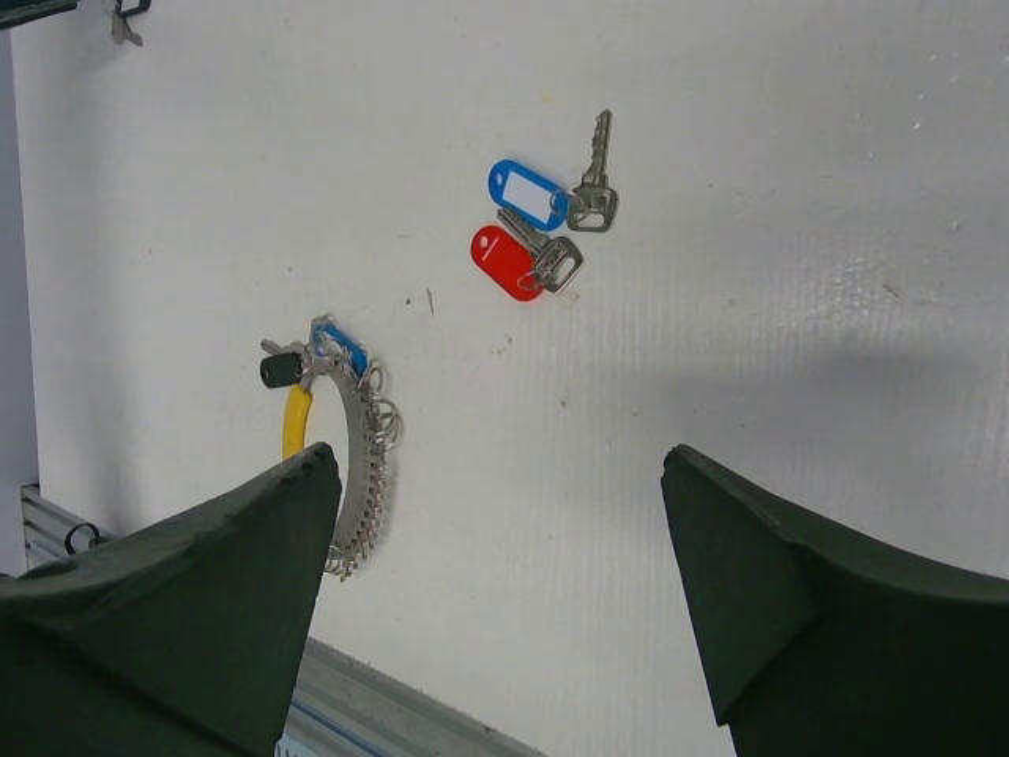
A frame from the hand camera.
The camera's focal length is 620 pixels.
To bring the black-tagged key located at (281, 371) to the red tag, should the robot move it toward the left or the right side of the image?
Right.

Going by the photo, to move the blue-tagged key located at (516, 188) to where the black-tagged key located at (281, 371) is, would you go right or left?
Left.

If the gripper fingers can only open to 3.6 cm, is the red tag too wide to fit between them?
No.

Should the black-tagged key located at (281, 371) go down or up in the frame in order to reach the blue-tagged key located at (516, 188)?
Up.

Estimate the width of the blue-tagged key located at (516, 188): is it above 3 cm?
No.

